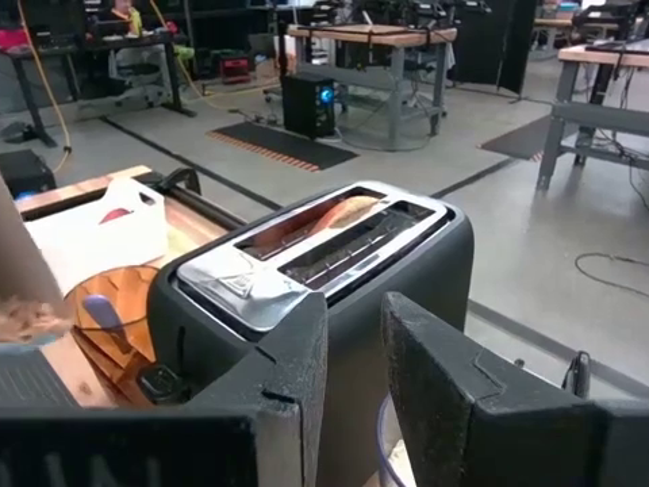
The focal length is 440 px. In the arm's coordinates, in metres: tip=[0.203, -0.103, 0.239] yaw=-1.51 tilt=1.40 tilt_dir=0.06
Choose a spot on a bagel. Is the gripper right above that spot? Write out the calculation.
Bagel: at (350, 211)
Going straight down, the gripper lands: below the image
Offset right in the image ≈ 0.011 m
Offset up in the image ≈ 0.230 m
Image right, in the arm's axes = (cos(yaw), sin(yaw)) = (cos(-1.51), sin(-1.51)) = (0.061, -0.998)
Image up, in the arm's axes = (-sin(yaw), cos(yaw)) = (0.998, 0.061)
Move = offset right * image right + offset up * image up = 0.011 * (0.061, -0.998) + 0.230 * (0.998, 0.061) = (0.230, 0.003) m
Goal = tip + move = (0.203, -0.103) + (0.230, 0.003) = (0.433, -0.100) m
Length of the move = sqrt(0.230^2 + 0.003^2) = 0.230 m
Lined up (within 0.02 m)? 0.230 >= 0.02, so no
